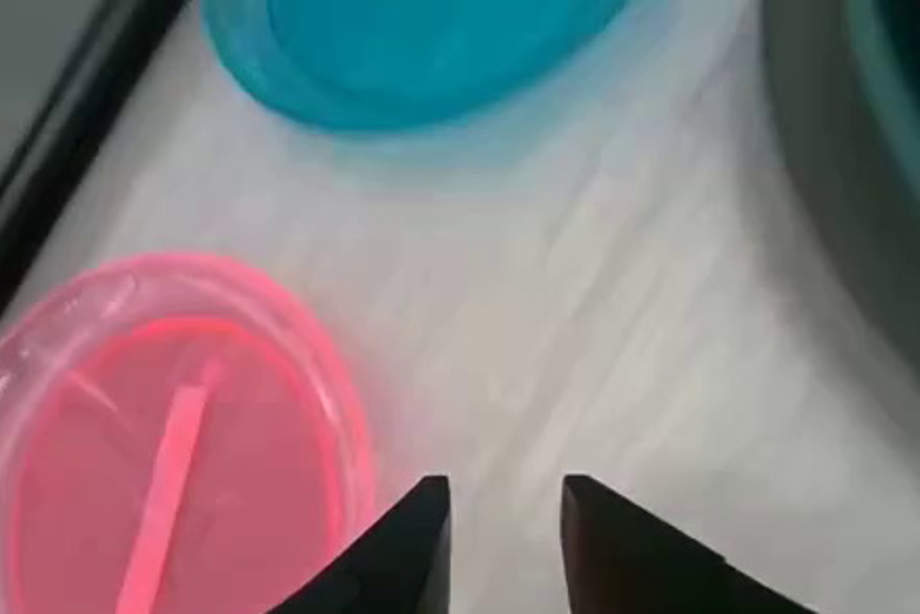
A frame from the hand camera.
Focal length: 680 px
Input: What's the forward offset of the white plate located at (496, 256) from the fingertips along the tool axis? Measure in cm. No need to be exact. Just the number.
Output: Not in this picture
Input: Is the blue plate located at (390, 51) on the left or right of the gripper as seen in the photo?
Output: left
Input: Where in the image can you see the pink plate?
Output: (151, 472)
